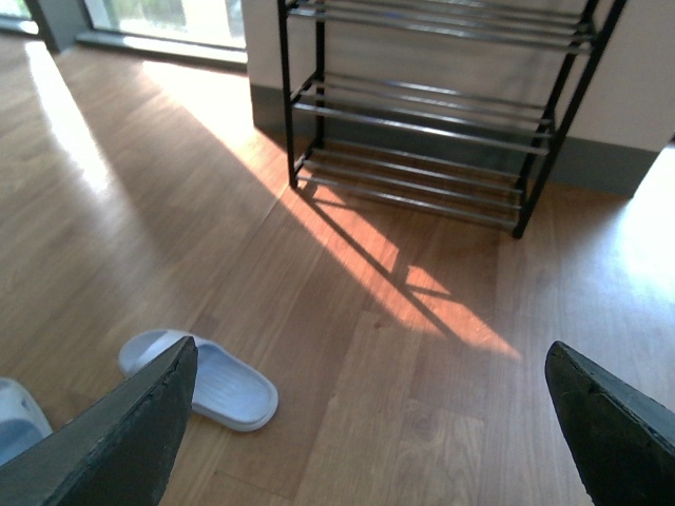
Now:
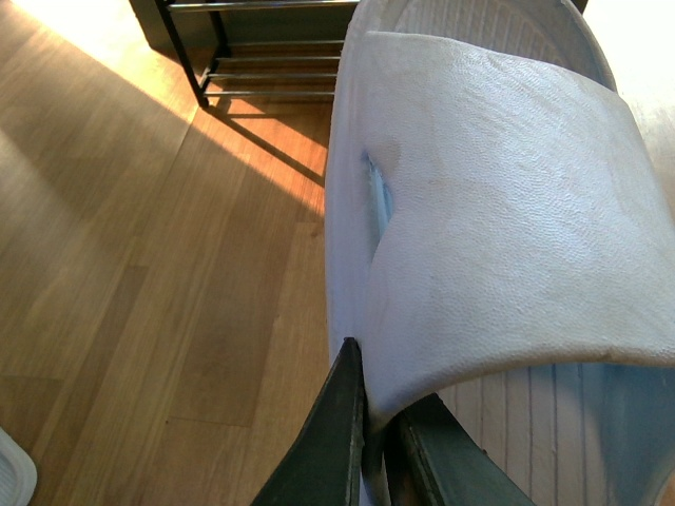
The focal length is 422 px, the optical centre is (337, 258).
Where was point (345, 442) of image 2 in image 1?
on the gripper
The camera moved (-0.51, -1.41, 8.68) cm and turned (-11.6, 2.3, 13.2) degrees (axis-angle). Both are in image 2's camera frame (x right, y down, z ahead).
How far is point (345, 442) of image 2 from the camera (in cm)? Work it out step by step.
In image 1: it moves with the camera, so can't triangulate
Depth ~ 6.3 cm
